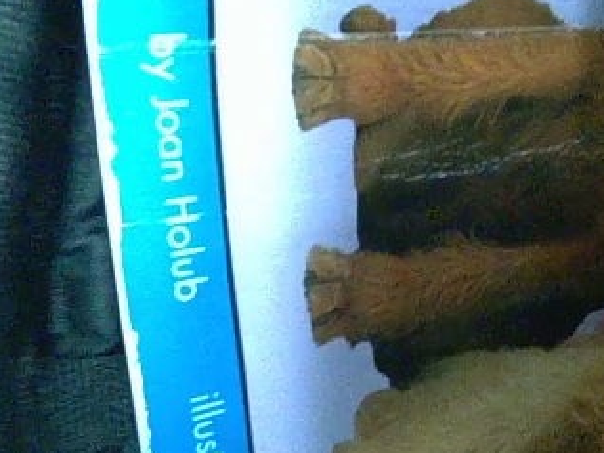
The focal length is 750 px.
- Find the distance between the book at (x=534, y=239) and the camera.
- 3.6 inches
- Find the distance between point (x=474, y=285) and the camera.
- 3.6 inches
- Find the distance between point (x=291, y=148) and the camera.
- 3.2 inches
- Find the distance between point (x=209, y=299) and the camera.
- 3.2 inches
